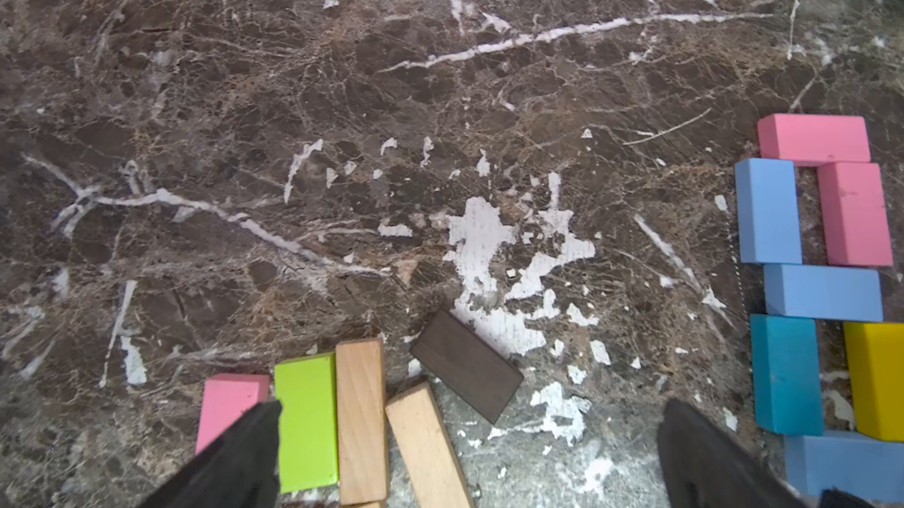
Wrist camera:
Would you mind estimating how wide the light blue crossbar is in inches? Tell me briefly. Around 1.2 in, I'd say.
Checking: how far is the light blue crossbar from my camera right now in inches? Tell me briefly. Roughly 9.4 in from the viewpoint.
longest dimension the light blue crossbar
I need it in inches. Tell me briefly. 2.6 in, roughly.
